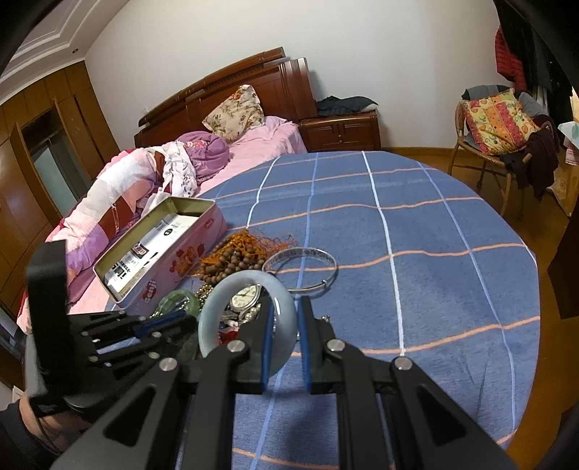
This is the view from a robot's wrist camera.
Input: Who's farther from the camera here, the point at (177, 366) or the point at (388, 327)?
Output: The point at (388, 327).
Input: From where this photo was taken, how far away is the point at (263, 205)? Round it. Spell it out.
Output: Thirty-four centimetres.
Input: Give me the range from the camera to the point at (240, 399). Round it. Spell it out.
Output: Fourteen centimetres.
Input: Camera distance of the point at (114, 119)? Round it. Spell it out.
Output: One hundred ninety-five centimetres.
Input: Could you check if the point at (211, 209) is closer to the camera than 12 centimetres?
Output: No.
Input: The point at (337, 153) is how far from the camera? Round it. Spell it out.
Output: Forty centimetres.
